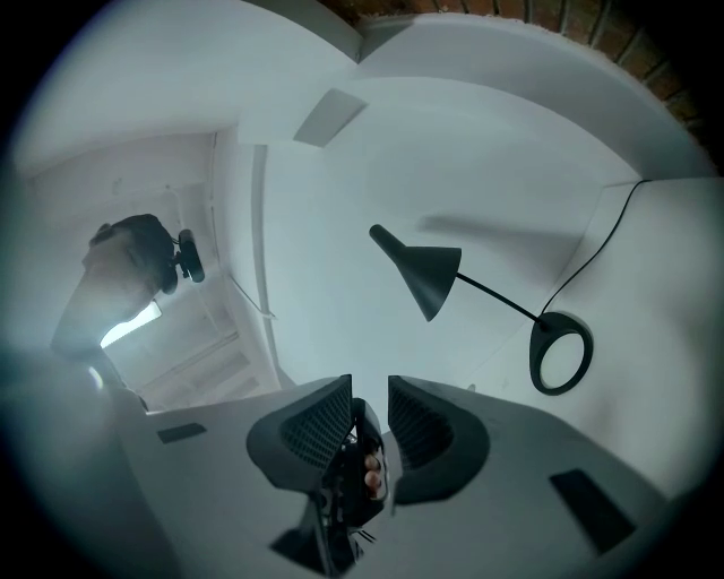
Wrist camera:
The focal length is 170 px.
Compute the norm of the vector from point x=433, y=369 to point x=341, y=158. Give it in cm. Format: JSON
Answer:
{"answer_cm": 84.0}
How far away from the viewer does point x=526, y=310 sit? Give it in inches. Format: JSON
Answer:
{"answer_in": 14.5}
